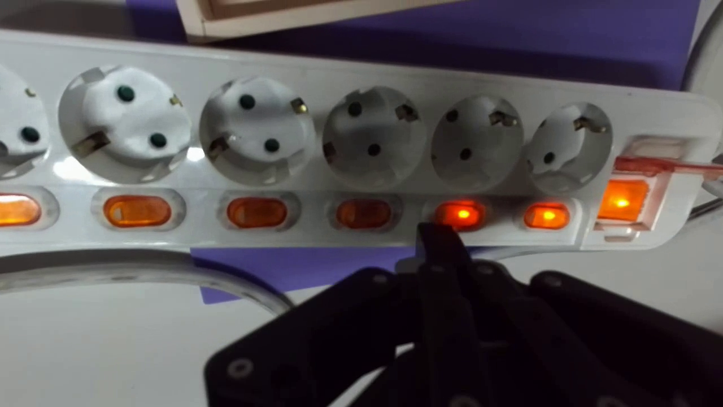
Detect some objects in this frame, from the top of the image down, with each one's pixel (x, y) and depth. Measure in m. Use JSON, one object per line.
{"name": "purple paper sheet", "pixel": [637, 43], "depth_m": 0.205}
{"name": "white power strip", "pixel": [116, 143], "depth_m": 0.152}
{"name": "white cable", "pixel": [496, 254], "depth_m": 0.218}
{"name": "white cable", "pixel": [27, 272], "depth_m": 0.179}

